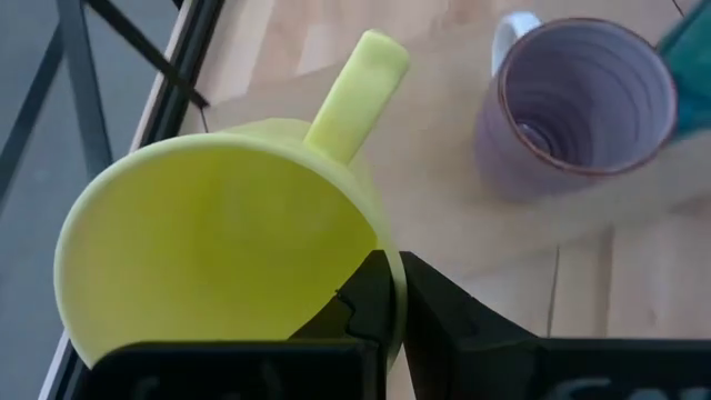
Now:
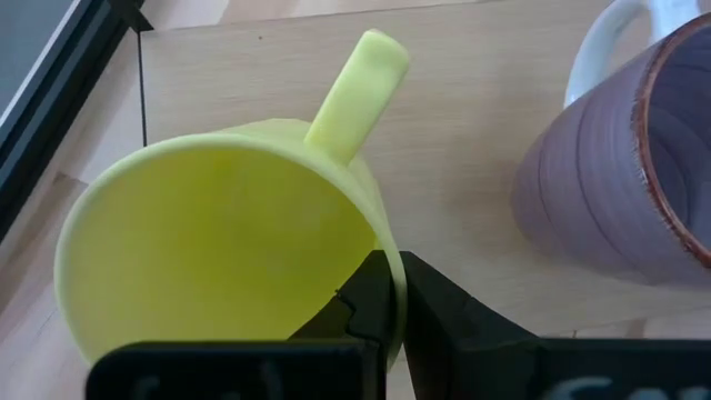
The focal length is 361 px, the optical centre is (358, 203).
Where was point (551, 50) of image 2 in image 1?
[486, 56]
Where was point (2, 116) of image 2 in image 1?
hidden
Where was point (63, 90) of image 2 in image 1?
hidden
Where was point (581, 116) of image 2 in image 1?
[484, 101]
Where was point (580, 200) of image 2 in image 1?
[493, 151]
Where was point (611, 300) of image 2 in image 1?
[568, 225]
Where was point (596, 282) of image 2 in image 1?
[553, 215]
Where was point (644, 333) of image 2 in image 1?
[615, 252]
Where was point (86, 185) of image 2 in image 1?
hidden
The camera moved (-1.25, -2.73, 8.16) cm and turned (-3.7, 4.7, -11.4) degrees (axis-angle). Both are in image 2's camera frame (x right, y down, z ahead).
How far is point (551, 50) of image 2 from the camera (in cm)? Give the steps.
In image 1: (486, 56)
Lens distortion: small
Without the rotation = (486, 56) rotated by (3.7, -4.7, 11.4) degrees = (485, 58)
Parallax in x = 485 − 551 = -66 px
Pixels from centre = 485 − 358 = 127 px
Depth = (focal length × move right − pixels from centre × move ahead) ÷ parallax = (361 × (-1.25) − 127 × 8.16) ÷ (-66) = (-451.25 − 1036.32) ÷ (-66) = -1487.57 ÷ (-66) = 22.5 cm
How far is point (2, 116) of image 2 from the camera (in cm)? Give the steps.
In image 1: hidden, so can't triangulate
Depth by eye ≈ 22.3 cm
